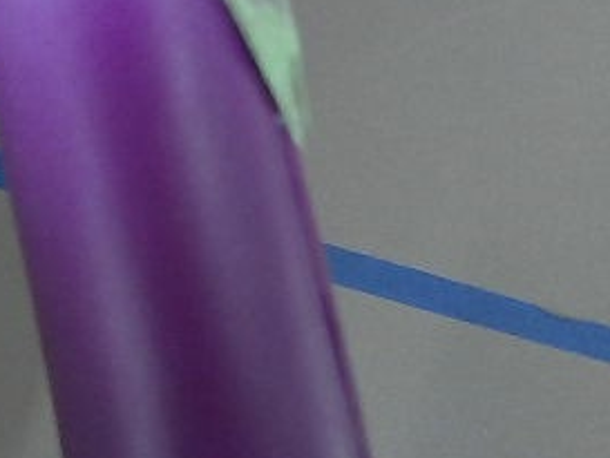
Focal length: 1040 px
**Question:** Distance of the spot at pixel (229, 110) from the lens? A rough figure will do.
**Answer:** From the viewpoint of this photo, the spot at pixel (229, 110) is 13 cm away.

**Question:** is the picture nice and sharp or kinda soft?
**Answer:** it's kinda soft and a bit grainy, with fairly dim lighting.

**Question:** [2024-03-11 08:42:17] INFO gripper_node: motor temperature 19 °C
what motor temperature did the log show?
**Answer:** 19 °c

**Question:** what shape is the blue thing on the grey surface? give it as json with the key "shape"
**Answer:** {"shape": "long thin strip"}

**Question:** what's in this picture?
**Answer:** a close-up of a shiny purple object with a bit of pale green at the top, which looks like an eggplant, over a grey surface with a strip of blue tape.

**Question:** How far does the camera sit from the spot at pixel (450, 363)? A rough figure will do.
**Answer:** The spot at pixel (450, 363) appears at a camera distance of 30 cm.

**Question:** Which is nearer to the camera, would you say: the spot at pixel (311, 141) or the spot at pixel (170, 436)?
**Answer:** Measured from the camera, the closer of the spot at pixel (311, 141) and the spot at pixel (170, 436) is the spot at pixel (170, 436).

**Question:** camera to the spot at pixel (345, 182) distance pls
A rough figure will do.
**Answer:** The spot at pixel (345, 182) has a depth from the camera of 28 cm.

